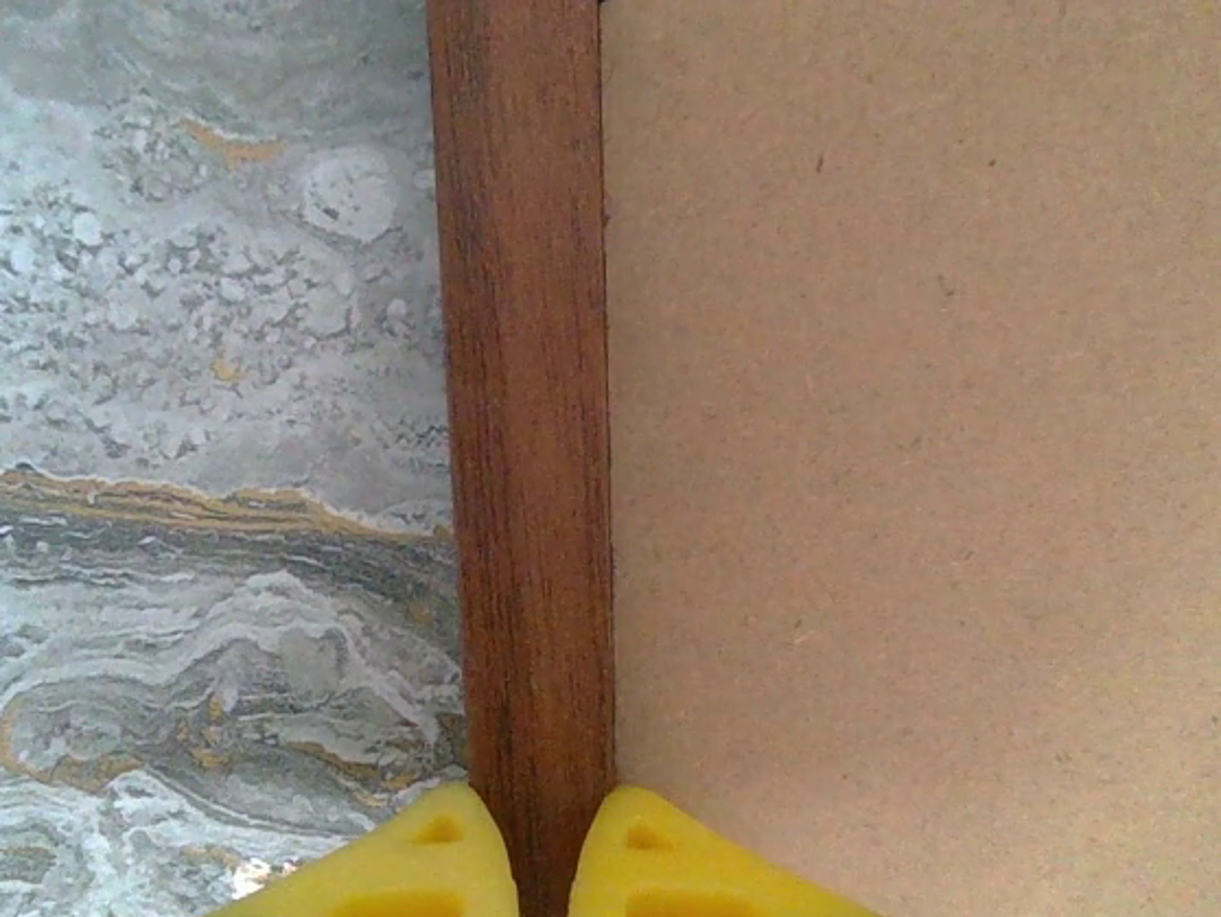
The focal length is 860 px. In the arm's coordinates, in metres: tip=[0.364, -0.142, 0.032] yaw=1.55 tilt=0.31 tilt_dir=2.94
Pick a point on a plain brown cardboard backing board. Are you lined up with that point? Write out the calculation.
Plain brown cardboard backing board: at (917, 230)
Going straight down, the gripper lands at: (537, 790)
Gap right in the image ≈ 0.043 m
Gap up in the image ≈ 0.066 m
Image right, in the arm's axes = (cos(yaw), sin(yaw)) = (cos(1.55), sin(1.55)) = (0.021, 1.000)
Image up, in the arm's axes = (-sin(yaw), cos(yaw)) = (-1.000, 0.021)
Move = gap right × image right + gap up × image up = 0.043 × (0.021, 1.000) + 0.066 × (-1.000, 0.021) = (-0.065, 0.044) m
Target = tip + move = (0.364, -0.142) + (-0.065, 0.044) = (0.299, -0.098) m
Distance to move = √((-0.065)² + 0.044²) = 0.078 m
Lined up (within 0.02 m)? 0.078 ≥ 0.02, so no
